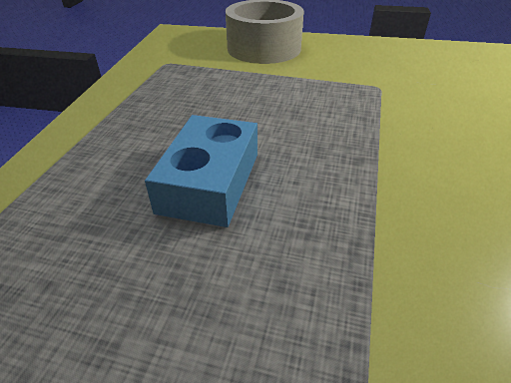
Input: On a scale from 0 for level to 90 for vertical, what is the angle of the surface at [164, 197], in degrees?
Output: 90
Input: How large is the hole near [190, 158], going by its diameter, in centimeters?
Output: 2.8
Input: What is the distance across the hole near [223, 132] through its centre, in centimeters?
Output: 2.8
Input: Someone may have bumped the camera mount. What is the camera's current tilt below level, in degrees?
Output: 42
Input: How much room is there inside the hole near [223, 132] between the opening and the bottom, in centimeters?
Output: 1.1
